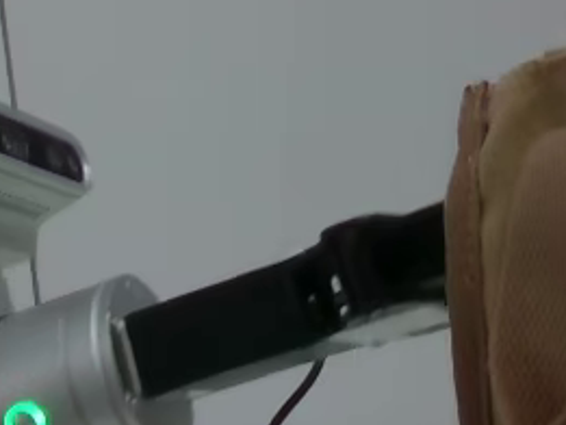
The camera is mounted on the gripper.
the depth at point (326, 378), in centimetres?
roughly 86.8 cm
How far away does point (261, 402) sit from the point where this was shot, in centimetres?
roughly 85.5 cm
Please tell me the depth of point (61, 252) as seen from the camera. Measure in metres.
roughly 0.818 m
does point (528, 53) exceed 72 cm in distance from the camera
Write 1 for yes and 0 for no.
1
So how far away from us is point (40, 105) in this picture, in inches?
roughly 32.0 in
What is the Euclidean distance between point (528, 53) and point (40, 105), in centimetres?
roughly 33.7 cm
